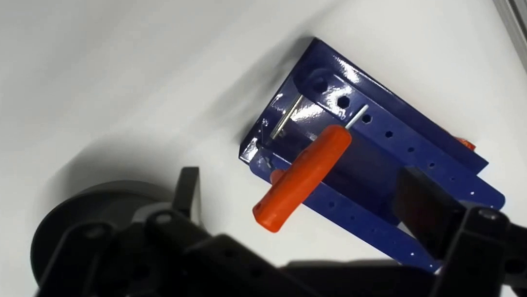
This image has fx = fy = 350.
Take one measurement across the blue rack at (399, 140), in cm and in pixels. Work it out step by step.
Real size: about 12.5 cm
Edges: (335, 223), (416, 110)
Size in pixels = sqrt((416 - 335)^2 + (223 - 110)^2) = 139 px
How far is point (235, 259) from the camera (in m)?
0.088
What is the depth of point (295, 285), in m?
0.077
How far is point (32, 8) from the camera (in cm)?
33.5
